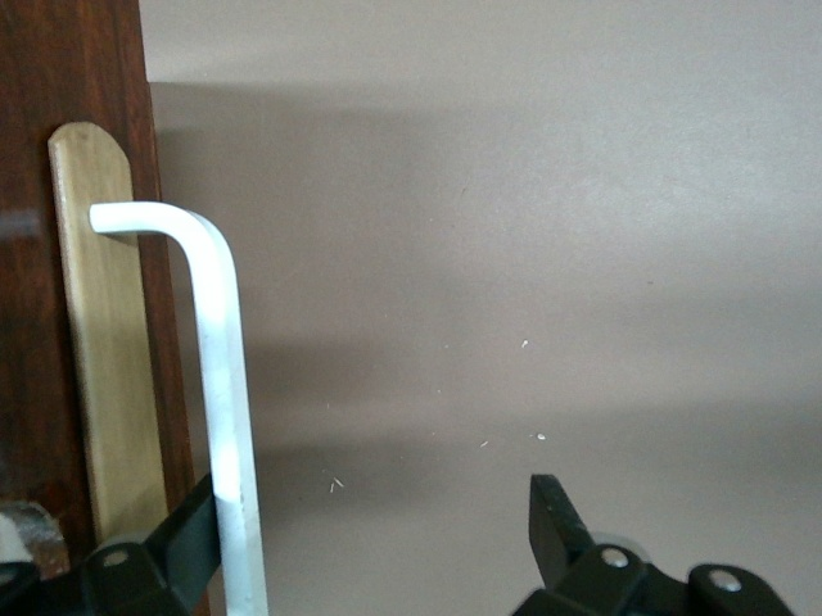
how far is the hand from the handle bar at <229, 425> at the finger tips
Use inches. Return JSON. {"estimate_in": 2.4}
